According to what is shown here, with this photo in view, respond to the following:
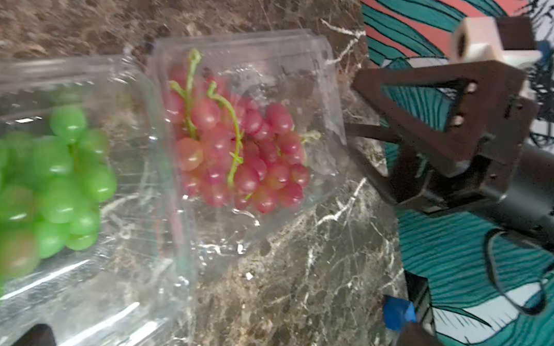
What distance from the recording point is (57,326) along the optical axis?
0.194 metres

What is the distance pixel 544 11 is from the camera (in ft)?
1.535

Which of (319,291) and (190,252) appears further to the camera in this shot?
(319,291)

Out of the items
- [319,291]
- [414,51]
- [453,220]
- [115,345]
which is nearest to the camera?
[115,345]

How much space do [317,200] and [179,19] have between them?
0.769 feet

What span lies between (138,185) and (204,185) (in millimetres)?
48

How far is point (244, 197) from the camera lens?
0.299 m

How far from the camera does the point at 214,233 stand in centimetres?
28.4

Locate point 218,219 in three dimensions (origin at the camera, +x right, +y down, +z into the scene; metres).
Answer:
(-0.050, 0.035, 0.286)

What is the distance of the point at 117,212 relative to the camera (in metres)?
0.222

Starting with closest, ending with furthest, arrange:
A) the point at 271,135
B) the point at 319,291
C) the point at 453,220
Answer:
the point at 271,135, the point at 319,291, the point at 453,220

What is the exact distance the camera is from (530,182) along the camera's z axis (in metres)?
0.230

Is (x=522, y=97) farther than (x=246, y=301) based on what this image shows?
No

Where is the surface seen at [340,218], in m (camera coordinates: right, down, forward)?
(0.074, 0.050, 0.450)

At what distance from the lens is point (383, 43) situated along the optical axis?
0.585 meters

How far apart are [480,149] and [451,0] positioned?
1.288ft

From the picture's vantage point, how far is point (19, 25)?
17.2 cm

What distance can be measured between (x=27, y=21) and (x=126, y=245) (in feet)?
0.472

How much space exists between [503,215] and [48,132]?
11.01 inches

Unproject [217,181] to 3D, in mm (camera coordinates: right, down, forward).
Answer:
(-47, 5, 262)

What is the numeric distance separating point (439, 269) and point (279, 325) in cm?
40.7

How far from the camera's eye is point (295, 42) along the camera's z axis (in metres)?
0.374

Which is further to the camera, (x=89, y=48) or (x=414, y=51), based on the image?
(x=414, y=51)
